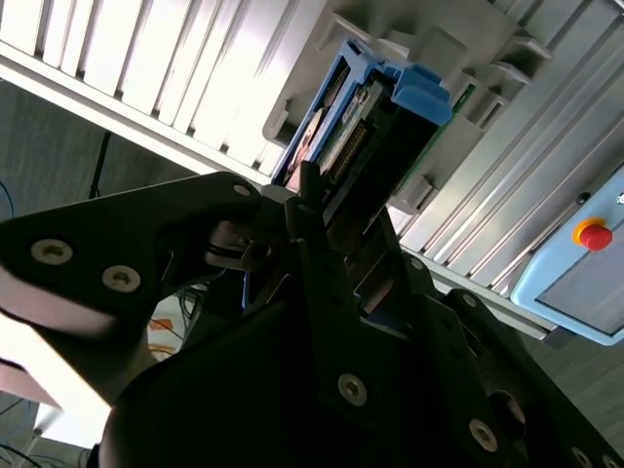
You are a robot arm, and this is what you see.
Q1. i need the depth for the surface at (567, 431)
Round it.
A1. About 3 inches.

Q2. From this vantage point, how far off is the surface at (341, 307)? Round it.
A2. About 3 inches.

Q3. How far off is the surface at (491, 154) from whoever took this picture? Round it.
A3. About 17 inches.

